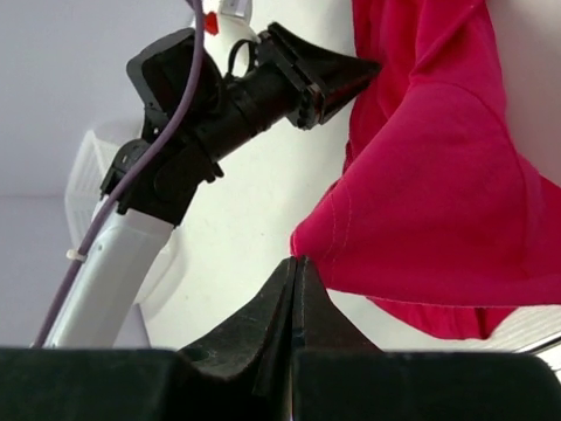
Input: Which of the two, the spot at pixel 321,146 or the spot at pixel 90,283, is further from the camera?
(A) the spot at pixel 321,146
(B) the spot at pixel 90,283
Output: A
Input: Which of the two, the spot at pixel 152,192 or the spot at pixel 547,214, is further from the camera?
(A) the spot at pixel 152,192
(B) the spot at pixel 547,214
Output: A
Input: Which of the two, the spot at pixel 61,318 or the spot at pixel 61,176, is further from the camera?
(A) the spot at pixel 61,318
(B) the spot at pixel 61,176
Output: B
